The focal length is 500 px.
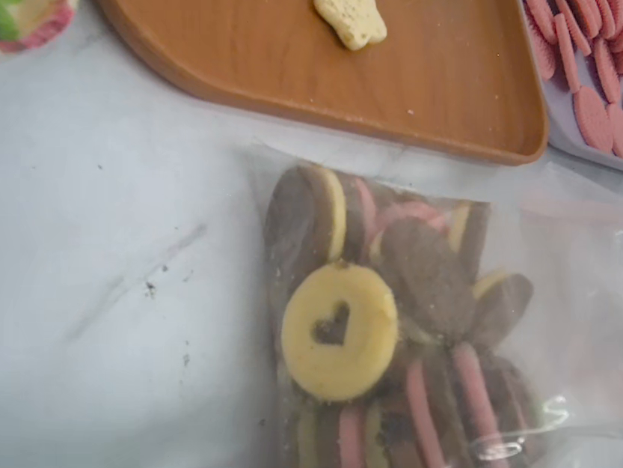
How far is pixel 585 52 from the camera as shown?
1.086ft

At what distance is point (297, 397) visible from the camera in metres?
0.118

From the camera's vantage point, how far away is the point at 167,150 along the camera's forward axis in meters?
0.134

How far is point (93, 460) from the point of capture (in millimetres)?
101

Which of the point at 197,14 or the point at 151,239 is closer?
the point at 151,239

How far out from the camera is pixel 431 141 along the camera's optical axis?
191mm

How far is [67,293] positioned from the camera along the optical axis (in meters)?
0.107

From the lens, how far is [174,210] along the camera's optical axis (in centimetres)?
13.0

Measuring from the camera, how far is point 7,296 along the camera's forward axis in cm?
10.0

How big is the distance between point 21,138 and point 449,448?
4.56 inches

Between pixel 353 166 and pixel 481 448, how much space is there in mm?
96

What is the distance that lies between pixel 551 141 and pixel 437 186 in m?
0.110

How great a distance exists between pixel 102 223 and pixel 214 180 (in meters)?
0.034

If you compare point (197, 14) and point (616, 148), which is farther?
point (616, 148)

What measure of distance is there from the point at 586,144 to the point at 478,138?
125mm

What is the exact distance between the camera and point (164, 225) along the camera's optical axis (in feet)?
0.415

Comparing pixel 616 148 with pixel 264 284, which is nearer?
pixel 264 284

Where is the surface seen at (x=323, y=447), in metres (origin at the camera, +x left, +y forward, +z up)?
(-0.003, 0.111, -0.046)

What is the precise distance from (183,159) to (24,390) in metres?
0.065

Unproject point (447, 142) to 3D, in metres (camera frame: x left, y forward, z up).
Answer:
(-0.051, 0.196, 0.031)

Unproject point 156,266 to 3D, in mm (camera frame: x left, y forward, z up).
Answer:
(38, 122, -8)

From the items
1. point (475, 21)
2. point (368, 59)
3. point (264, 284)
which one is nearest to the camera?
point (264, 284)

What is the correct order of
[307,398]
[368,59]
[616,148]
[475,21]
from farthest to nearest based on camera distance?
[616,148] > [475,21] > [368,59] > [307,398]
